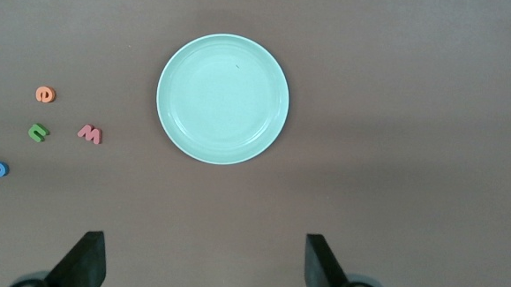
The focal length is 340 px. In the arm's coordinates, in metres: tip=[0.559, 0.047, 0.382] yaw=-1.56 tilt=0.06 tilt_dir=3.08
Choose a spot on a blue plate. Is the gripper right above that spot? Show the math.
Blue plate: at (223, 95)
Spot straight below the gripper: (222, 113)
Offset right in the image ≈ 0.001 m
Offset up in the image ≈ 0.028 m
Image right, in the arm's axes = (cos(yaw), sin(yaw)) = (cos(-1.56), sin(-1.56)) = (0.011, -1.000)
Image up, in the arm's axes = (-sin(yaw), cos(yaw)) = (1.000, 0.011)
Move = offset right × image right + offset up × image up = 0.001 × (0.011, -1.000) + 0.028 × (1.000, 0.011) = (0.028, -0.001) m
Goal = tip + move = (0.559, 0.047) + (0.028, -0.001) = (0.587, 0.046) m
Length of the move = √(0.028² + (-0.001)²) = 0.028 m
Lined up (within 0.02 m)? 0.028 ≥ 0.02, so no
